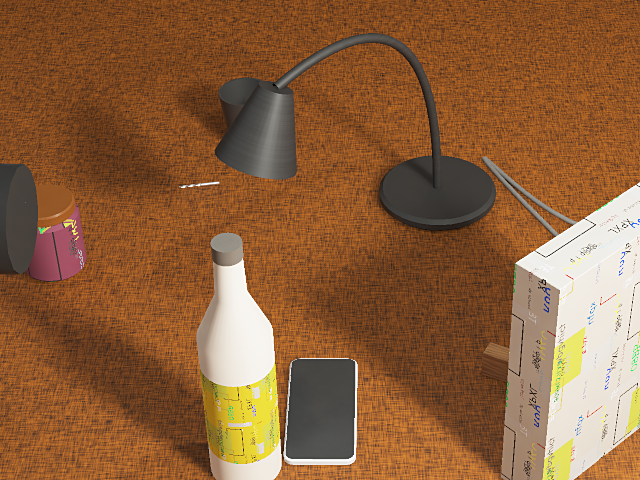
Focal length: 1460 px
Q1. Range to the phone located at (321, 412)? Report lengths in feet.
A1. 5.3 feet.

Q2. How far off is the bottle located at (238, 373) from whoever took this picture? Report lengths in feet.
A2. 4.7 feet.

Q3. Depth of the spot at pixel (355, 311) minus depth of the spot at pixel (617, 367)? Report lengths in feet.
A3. 0.9 feet.

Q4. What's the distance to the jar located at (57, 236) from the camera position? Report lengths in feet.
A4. 5.8 feet.

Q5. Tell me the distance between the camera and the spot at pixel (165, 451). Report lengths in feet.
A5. 5.2 feet.

